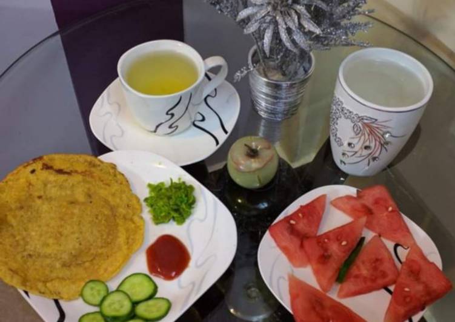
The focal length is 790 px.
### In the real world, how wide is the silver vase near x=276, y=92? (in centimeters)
5.9

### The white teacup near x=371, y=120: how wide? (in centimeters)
8.5

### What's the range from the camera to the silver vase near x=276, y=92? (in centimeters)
86.0

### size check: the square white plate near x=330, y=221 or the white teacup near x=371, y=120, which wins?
square white plate

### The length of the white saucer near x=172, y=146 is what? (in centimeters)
15.8

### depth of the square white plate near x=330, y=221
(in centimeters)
80.0

